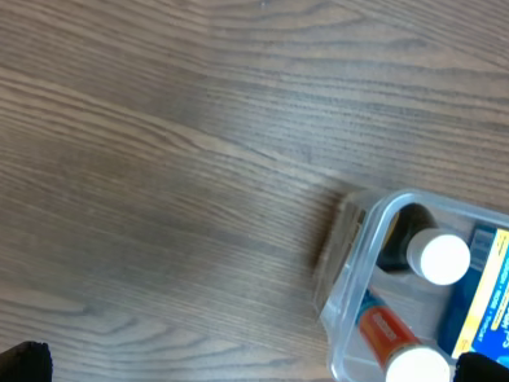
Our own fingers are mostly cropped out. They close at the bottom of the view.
How far the fingers are from the bottle located at (x=425, y=250)? (Unit: cm)
Answer: Around 17.4 cm to the bottle located at (x=425, y=250).
Would you need to slide right to line up with the container located at (x=347, y=275)? (yes/no)
Answer: yes
Is the white cap located at (x=417, y=380) to your left, gripper-wise? (yes/no)
Answer: no
Robot self-check: advance 4.4 cm in gripper direction; still short of the white cap located at (x=417, y=380)? (yes/no)
Answer: yes
